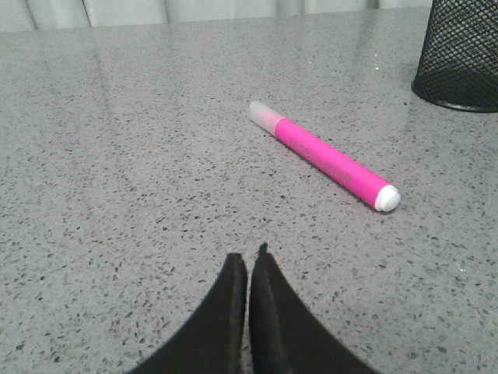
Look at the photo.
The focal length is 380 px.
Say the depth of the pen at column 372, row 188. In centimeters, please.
19.8 centimeters
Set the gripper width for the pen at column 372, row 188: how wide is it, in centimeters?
1.4 centimeters
